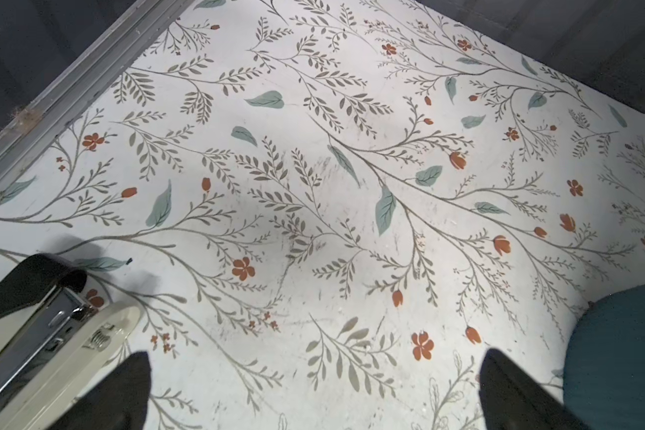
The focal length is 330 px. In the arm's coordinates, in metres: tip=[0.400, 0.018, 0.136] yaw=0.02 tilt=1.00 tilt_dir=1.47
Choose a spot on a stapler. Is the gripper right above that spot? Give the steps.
Stapler: at (8, 346)
Spot straight below the gripper: (272, 380)
Gap right in the picture ≈ -0.131 m
Gap up in the picture ≈ 0.015 m
Picture right, in the arm's axes = (cos(yaw), sin(yaw)) = (cos(0.02), sin(0.02)) = (1.000, 0.020)
Picture up, in the arm's axes = (-sin(yaw), cos(yaw)) = (-0.020, 1.000)
Move = gap right × picture right + gap up × picture up = -0.131 × (1.000, 0.020) + 0.015 × (-0.020, 1.000) = (-0.131, 0.012) m
Target = tip + move = (0.400, 0.018) + (-0.131, 0.012) = (0.269, 0.030) m
Length of the move = √((-0.131)² + 0.012²) = 0.132 m
Lined up (within 0.02 m)? 0.132 ≥ 0.02, so no
